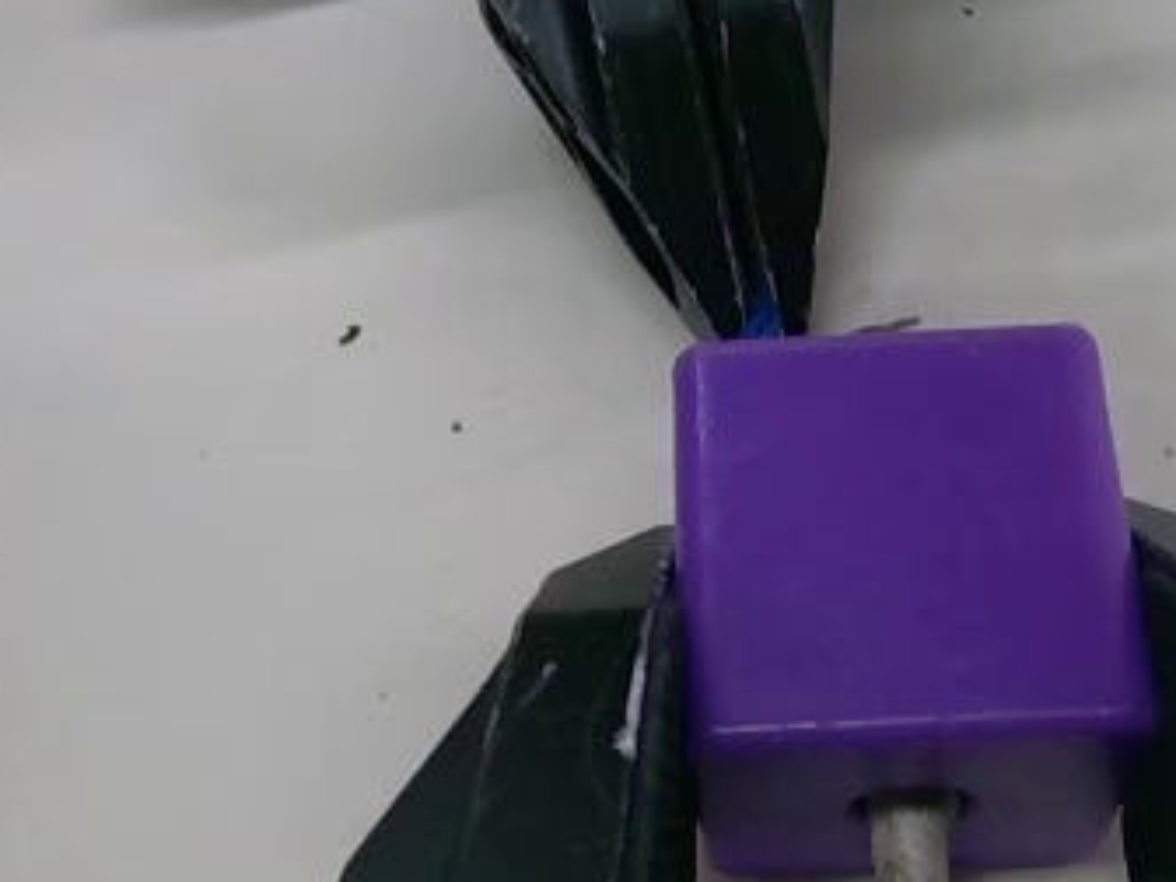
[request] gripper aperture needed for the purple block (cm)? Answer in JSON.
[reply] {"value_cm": 2.6}
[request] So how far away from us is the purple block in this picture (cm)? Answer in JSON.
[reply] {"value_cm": 8.2}
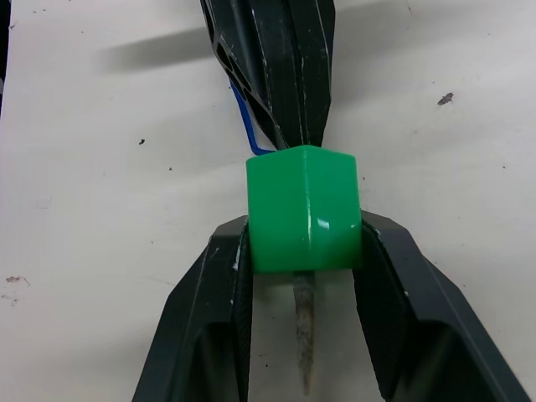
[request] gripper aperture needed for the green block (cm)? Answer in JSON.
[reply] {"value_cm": 2.7}
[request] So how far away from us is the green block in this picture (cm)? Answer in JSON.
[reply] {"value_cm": 7.6}
